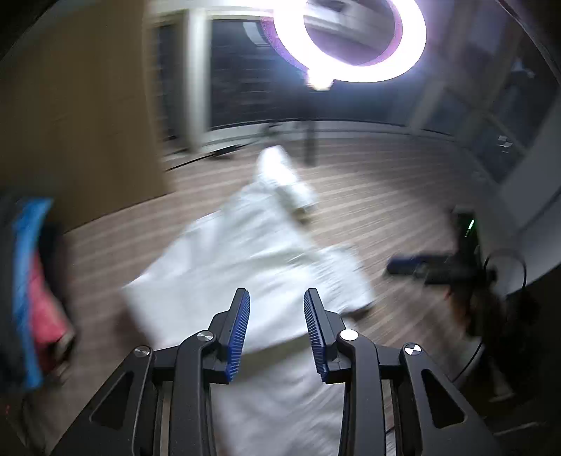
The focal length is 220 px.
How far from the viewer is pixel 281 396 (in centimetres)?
22.9

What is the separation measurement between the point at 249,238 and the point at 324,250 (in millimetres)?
119

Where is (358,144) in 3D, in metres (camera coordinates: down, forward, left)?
(-0.288, 0.587, -0.244)

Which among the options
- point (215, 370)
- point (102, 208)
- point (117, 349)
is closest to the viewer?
point (215, 370)

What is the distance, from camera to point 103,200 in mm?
317

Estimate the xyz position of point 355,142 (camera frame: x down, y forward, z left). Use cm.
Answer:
(-29.1, 58.7, -23.4)

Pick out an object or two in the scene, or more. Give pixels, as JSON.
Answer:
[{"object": "white garment", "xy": [245, 253]}, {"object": "bright ring light", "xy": [350, 42]}]

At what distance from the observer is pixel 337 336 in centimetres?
7.6

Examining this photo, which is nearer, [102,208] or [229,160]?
[102,208]

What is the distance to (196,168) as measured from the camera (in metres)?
0.431

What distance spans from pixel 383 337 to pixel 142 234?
44.8 centimetres

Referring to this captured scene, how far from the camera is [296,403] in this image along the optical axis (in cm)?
22.5

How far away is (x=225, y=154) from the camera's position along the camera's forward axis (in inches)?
18.32

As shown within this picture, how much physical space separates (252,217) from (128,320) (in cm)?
25.9

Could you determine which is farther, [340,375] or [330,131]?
[330,131]

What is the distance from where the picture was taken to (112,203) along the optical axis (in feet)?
1.090

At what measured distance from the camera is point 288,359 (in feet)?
0.841

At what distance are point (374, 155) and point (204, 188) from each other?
1.602 feet
